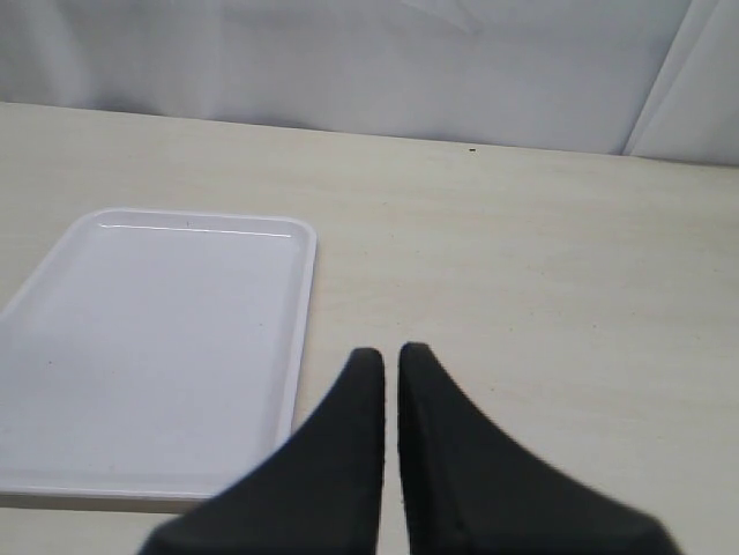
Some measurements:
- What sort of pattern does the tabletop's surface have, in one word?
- Woodgrain
- Depth to the tray at (x=149, y=334), please. A rough figure will do.
- 384 mm.
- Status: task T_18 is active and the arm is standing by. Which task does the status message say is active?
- Task T_18
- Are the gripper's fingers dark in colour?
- Yes, they are black.
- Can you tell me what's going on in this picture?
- A shallow white tray sits empty on a pale wooden surface, with a light grey sheet-like backdrop behind it and dark gripper fingers in the foreground.
- Find the distance between the surface at (x=498, y=389) and the camera. A rough figure will do.
- 364 mm.
